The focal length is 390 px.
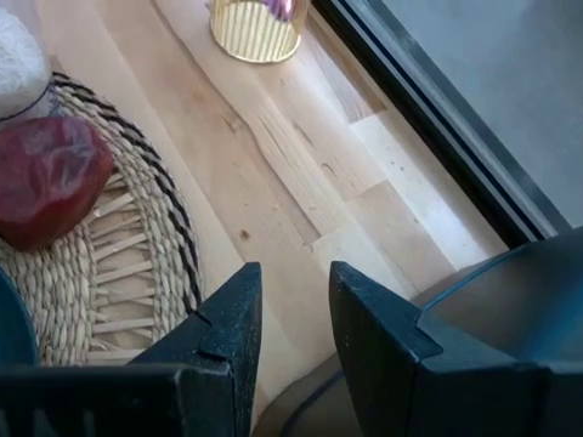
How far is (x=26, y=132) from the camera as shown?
0.627 ft

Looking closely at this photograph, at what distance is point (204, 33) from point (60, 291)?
23.5 centimetres

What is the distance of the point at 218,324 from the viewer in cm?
6.9

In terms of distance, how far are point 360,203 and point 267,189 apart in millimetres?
70

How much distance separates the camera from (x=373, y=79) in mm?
353

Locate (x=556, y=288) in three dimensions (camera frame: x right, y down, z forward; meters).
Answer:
(0.098, 0.026, 0.152)

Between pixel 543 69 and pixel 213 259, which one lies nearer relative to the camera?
pixel 213 259

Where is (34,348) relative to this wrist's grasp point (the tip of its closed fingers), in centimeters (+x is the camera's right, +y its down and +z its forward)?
(-12.6, 4.5, 7.0)

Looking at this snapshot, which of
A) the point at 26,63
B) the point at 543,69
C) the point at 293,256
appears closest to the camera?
the point at 26,63

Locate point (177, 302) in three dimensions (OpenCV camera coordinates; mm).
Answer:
(-68, 50, 232)

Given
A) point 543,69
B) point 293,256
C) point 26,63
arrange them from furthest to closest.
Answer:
1. point 543,69
2. point 293,256
3. point 26,63

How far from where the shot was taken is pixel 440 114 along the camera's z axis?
0.33 m

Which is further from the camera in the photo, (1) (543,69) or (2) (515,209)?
(1) (543,69)

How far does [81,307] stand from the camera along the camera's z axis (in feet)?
0.72

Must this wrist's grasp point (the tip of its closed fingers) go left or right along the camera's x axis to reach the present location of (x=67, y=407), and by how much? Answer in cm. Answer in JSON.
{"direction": "left", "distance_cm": 2.3}

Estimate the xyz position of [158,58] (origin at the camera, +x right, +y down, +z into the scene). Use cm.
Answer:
(-10.6, -12.7, 30.6)

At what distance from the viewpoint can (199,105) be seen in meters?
0.30

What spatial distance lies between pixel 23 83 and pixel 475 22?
210.4cm

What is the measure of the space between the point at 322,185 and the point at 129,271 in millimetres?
148

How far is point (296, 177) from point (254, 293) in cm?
21.3

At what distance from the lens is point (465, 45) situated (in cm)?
177.2

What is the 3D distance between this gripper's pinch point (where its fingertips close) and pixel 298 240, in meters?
0.16

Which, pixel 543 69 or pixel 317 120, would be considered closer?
pixel 317 120

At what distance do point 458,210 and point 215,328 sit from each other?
11.29 inches

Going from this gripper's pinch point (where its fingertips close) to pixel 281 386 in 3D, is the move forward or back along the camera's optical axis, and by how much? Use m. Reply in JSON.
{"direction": "forward", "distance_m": 0.123}

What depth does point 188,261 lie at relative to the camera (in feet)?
0.79

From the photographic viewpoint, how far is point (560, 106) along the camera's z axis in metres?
1.74
